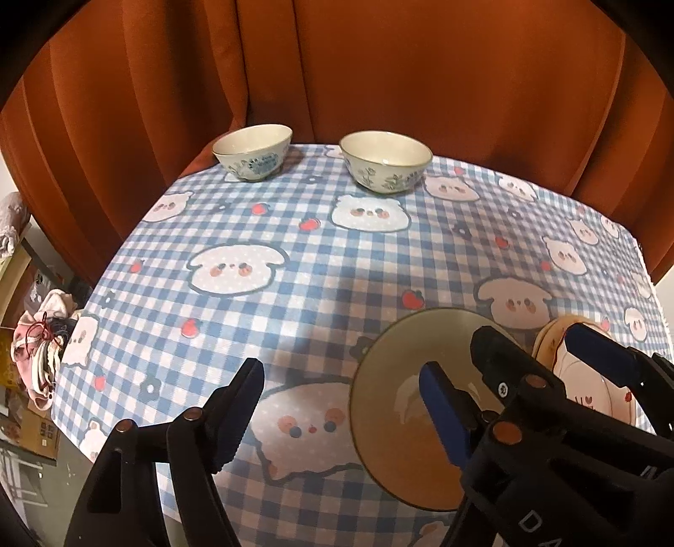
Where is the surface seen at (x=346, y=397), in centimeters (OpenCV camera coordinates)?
(0.5, 8.3, 19.7)

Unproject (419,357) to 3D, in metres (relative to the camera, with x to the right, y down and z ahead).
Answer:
(0.050, 0.039, 0.152)

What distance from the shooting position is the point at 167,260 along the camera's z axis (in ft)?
0.92

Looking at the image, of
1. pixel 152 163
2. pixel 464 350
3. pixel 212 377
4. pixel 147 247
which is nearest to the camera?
pixel 464 350

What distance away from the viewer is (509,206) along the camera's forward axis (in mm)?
361

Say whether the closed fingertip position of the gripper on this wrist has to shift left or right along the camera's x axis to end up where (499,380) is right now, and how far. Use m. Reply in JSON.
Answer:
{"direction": "right", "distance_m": 0.062}

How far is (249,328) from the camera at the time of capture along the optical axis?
0.23m

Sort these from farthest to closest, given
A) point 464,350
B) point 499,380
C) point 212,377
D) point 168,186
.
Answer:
1. point 168,186
2. point 212,377
3. point 464,350
4. point 499,380

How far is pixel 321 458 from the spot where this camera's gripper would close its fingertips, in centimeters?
9.8

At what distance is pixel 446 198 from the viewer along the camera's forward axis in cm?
35.4

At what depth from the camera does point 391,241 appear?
0.968 feet

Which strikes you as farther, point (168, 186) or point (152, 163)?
point (168, 186)

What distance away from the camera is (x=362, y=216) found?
1.049 ft

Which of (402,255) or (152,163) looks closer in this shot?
(402,255)

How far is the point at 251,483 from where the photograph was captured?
0.15 meters

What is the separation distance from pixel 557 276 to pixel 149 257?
574 mm

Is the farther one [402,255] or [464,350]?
[402,255]

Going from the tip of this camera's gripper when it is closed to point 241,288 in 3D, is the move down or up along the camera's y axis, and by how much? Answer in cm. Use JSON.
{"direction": "up", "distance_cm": 4.1}

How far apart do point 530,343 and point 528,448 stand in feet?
0.79

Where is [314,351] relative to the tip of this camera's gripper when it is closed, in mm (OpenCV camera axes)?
(-22, 15, 88)

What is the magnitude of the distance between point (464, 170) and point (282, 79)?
370mm

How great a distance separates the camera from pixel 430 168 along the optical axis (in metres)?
0.41

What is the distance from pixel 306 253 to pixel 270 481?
0.747ft

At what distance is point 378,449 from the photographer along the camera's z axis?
0.382ft

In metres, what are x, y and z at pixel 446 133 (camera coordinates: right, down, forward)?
(0.201, -0.302, 0.387)

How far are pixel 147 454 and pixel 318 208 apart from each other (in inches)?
12.64

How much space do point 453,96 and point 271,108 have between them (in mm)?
325
